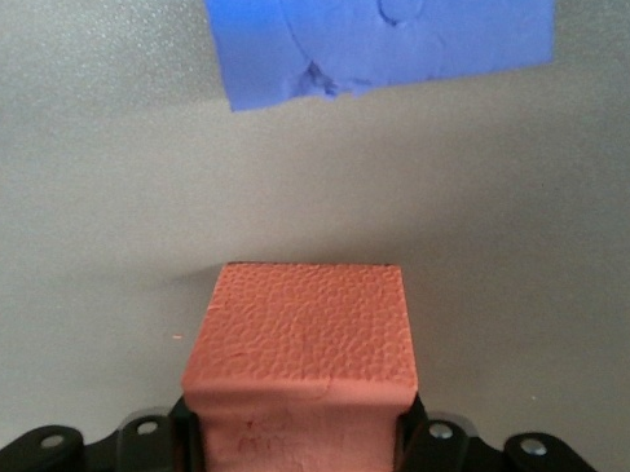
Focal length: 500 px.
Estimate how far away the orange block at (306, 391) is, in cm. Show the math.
Actual size ≈ 5.6 cm
Endpoints: (184, 391), (415, 391)
Size in the image = 415 − 184 = 231 px
Depth = focal length × actual size / size in the image = 500 × 5.6 / 231 = 12.1 cm
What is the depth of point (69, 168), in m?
0.16
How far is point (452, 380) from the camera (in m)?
0.19
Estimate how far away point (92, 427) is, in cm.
19.8
